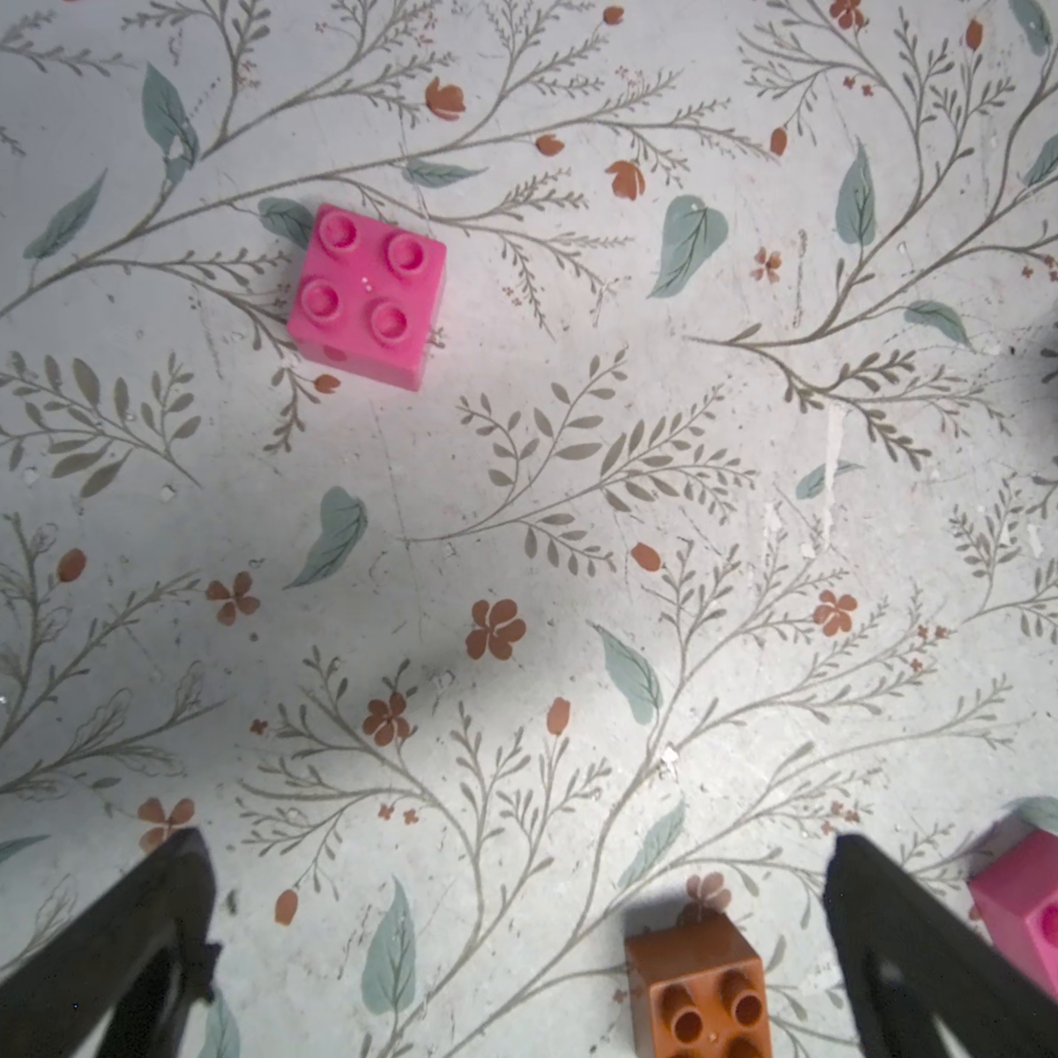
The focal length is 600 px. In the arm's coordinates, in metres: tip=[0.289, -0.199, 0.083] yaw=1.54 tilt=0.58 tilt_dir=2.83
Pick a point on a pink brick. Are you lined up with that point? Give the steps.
Pink brick: at (370, 284)
Where the gripper would land: (493, 749)
Gap right in the image ≈ -0.033 m
Gap up in the image ≈ 0.109 m
Image right, in the arm's axes = (cos(yaw), sin(yaw)) = (cos(1.54), sin(1.54)) = (0.031, 1.000)
Image up, in the arm's axes = (-sin(yaw), cos(yaw)) = (-1.000, 0.031)
Move = gap right * image right + gap up * image up = -0.033 * (0.031, 1.000) + 0.109 * (-1.000, 0.031) = (-0.110, -0.030) m
Goal = tip + move = (0.289, -0.199) + (-0.110, -0.030) = (0.179, -0.229) m
Distance to move = sqrt((-0.110)^2 + (-0.030)^2) = 0.114 m
Lined up (within 0.02 m)? 0.114 >= 0.02, so no
